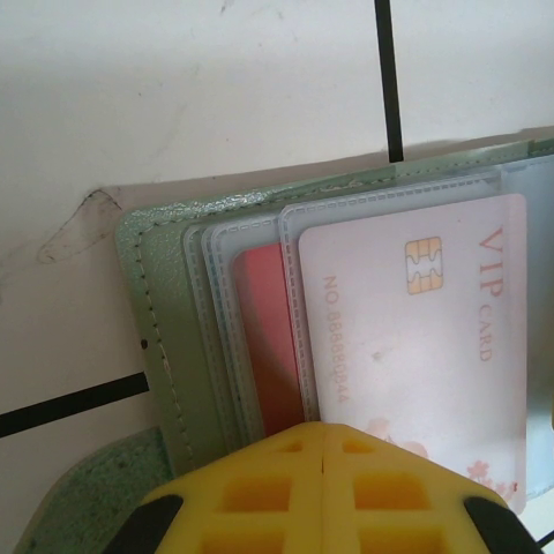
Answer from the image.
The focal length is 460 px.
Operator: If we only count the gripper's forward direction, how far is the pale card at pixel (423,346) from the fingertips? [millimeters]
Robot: ~16 millimeters
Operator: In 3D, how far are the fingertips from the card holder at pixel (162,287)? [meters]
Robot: ~0.045 meters
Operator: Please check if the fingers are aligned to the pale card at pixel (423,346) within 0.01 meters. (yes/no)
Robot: no
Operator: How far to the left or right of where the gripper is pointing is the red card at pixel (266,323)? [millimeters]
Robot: left 11 millimeters
